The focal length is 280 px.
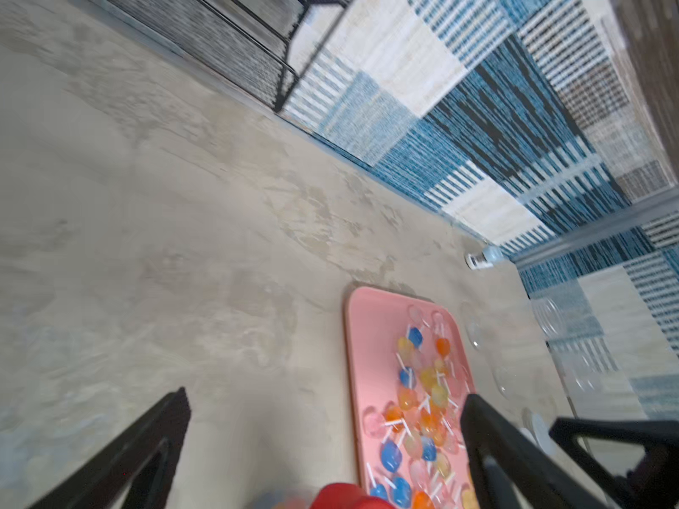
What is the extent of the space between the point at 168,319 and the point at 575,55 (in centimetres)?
57.0

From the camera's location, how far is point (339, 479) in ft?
0.815

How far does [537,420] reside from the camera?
49.4 cm

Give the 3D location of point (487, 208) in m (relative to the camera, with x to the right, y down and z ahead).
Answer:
(0.331, -0.097, 0.655)

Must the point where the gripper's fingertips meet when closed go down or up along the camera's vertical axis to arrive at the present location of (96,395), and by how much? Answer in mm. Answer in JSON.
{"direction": "down", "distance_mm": 34}

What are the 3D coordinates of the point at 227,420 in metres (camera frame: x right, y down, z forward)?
(-0.084, 0.116, 0.212)

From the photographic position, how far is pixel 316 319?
0.988 feet

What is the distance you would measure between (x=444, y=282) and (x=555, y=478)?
459mm

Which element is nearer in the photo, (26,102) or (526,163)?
(26,102)

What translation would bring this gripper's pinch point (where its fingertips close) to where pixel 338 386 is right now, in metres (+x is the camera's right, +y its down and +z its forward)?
(0.003, 0.074, 0.189)

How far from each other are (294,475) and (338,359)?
100 mm

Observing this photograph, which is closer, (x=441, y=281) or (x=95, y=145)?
(x=95, y=145)

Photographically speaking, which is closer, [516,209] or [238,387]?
[238,387]

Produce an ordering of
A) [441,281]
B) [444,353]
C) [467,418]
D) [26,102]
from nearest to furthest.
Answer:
[467,418]
[26,102]
[444,353]
[441,281]

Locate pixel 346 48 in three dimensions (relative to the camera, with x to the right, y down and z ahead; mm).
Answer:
(8, -252, 366)

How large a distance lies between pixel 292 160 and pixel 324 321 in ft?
0.676

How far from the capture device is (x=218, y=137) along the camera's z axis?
315 millimetres

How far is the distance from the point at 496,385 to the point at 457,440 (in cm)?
15.5

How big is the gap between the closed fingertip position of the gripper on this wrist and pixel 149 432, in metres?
0.051

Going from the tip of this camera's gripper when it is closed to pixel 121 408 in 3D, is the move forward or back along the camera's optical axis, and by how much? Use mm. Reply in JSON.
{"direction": "forward", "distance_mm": 80}

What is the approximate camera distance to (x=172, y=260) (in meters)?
0.232

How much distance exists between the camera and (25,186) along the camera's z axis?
18.8 centimetres

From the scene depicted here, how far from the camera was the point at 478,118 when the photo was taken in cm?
46.6

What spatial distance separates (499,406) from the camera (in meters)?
0.452

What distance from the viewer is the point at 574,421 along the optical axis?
195 millimetres

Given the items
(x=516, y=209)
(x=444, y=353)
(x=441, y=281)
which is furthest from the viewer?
(x=516, y=209)

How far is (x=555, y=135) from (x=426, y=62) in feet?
0.918
